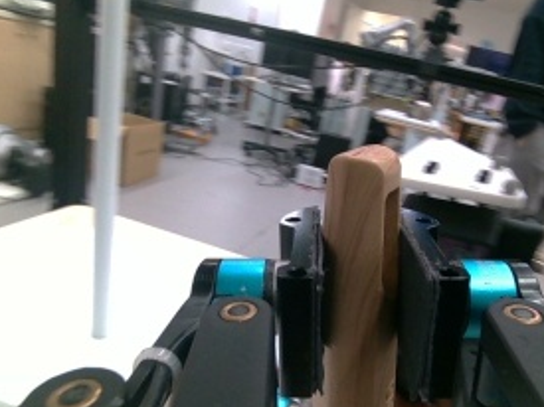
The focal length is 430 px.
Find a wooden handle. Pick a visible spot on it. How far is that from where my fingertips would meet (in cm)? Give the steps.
Where the fingertips would meet: at (351, 253), depth ≈ 11.4 cm
Wooden handle: at (353, 406), depth ≈ 9.7 cm
Forward = object depth − fingertip depth = 9.7 − 11.4 = -1.7 cm
Right of the fingertips ≈ -0.1 cm
Down from the fingertips ≈ 3.4 cm
Total distance = √(forward² + right² + down²) = √((-1.7)² + (-0.1)² + 3.4²) = 3.8 cm
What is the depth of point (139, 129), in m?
2.588
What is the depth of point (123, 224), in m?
0.701
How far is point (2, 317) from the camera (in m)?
0.417
